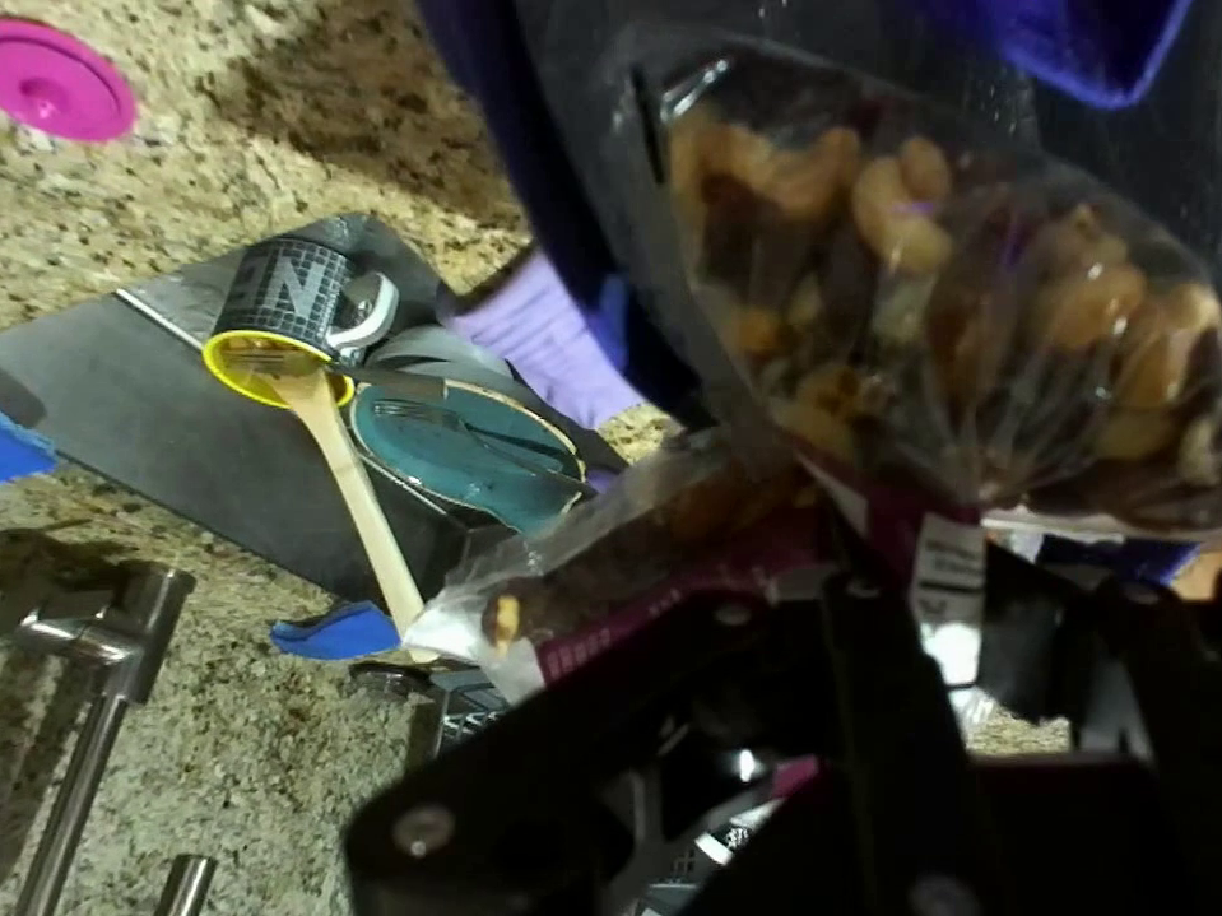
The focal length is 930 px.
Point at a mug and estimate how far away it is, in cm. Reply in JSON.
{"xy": [311, 308], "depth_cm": 60.5}
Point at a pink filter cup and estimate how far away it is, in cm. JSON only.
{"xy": [28, 64], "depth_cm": 33.8}
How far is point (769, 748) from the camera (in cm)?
12.4
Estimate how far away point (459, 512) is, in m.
0.89
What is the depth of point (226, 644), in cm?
86.9
